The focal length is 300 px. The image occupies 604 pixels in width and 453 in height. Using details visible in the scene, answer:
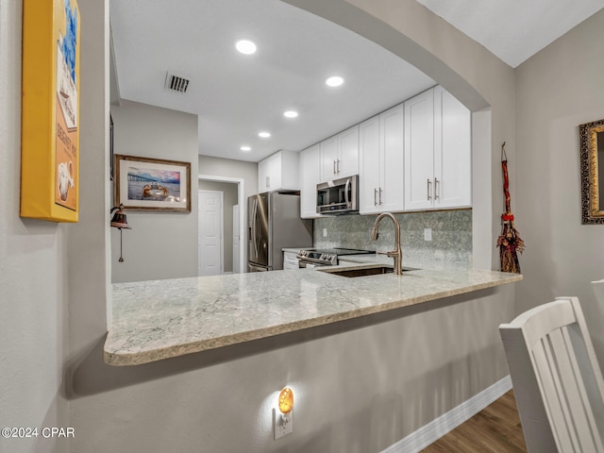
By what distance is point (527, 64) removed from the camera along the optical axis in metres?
2.19

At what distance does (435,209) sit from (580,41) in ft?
4.58

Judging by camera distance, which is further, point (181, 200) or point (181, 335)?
point (181, 200)

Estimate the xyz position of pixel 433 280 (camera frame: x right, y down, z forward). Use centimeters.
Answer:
(74, 30, 165)

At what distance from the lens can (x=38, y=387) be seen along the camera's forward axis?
1.86 ft

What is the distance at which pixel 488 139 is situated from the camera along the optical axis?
206 centimetres

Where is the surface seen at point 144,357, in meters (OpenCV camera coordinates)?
(-0.39, 0.32, 0.72)

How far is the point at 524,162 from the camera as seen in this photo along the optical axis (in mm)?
2186

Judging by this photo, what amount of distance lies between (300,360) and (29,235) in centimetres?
94

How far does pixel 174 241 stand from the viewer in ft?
10.2

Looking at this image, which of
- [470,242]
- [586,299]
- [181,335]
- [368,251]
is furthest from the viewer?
[368,251]

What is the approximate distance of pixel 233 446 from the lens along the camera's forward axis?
1012 millimetres

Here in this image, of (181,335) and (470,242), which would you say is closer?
(181,335)

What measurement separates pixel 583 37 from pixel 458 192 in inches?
48.0

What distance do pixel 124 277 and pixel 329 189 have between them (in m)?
2.46

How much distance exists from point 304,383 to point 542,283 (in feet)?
6.55

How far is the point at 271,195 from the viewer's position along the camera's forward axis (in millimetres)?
4363

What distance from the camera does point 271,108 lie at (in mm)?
2951

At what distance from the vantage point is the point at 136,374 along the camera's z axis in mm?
863

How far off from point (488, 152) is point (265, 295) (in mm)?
1841

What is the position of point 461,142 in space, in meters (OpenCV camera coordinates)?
(1.24, -0.65, 2.28)

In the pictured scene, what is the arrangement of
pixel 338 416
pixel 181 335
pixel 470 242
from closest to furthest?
pixel 181 335 → pixel 338 416 → pixel 470 242

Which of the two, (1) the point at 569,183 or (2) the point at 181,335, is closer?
(2) the point at 181,335
